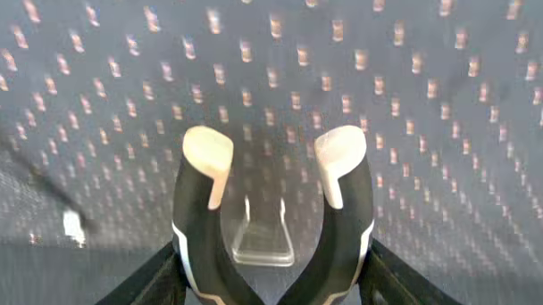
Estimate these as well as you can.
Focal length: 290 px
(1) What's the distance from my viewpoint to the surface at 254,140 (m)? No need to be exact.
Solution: 0.17
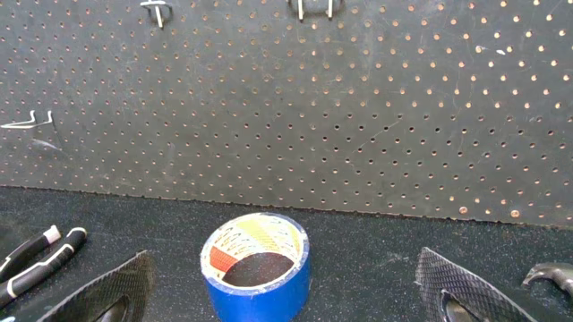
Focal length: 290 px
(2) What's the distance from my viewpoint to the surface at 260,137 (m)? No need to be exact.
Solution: 0.34
